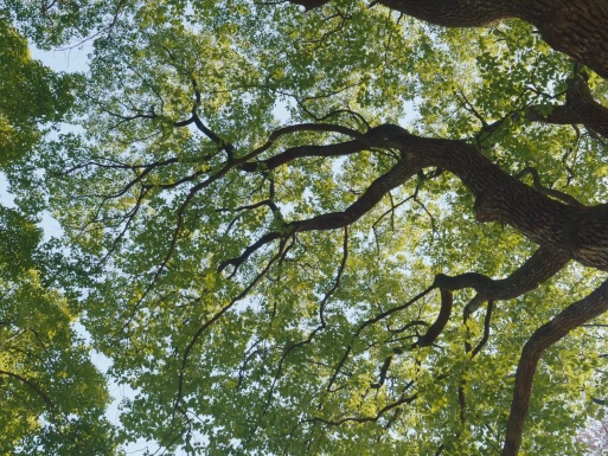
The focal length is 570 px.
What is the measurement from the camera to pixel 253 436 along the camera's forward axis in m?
8.33

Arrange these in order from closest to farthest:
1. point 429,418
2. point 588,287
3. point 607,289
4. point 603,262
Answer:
point 603,262 → point 607,289 → point 429,418 → point 588,287

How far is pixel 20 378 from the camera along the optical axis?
10.7 meters

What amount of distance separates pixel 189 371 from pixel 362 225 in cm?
528

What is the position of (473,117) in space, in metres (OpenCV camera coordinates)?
(3.16, -2.06, 10.77)

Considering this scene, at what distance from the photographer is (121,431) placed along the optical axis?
844 cm

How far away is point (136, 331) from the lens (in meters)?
8.45

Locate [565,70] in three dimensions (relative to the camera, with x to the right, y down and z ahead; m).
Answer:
(3.37, -2.03, 7.47)

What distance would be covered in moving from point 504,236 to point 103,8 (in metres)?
7.82

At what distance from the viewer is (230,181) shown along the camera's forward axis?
9.43 metres

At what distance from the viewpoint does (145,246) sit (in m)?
8.45

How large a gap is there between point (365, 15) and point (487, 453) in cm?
635

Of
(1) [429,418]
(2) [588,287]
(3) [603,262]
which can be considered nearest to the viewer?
(3) [603,262]

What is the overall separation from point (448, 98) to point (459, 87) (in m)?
0.29

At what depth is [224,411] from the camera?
329 inches

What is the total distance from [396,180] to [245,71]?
4.29 meters

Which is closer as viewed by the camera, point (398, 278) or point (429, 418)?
point (429, 418)

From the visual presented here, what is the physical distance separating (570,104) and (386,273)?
5.81 metres

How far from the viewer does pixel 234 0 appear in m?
10.3

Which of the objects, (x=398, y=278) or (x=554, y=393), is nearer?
(x=554, y=393)

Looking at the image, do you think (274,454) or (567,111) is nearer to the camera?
(567,111)

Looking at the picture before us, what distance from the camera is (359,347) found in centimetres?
878

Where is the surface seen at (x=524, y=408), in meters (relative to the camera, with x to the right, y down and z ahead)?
(2.54, 2.08, 6.67)
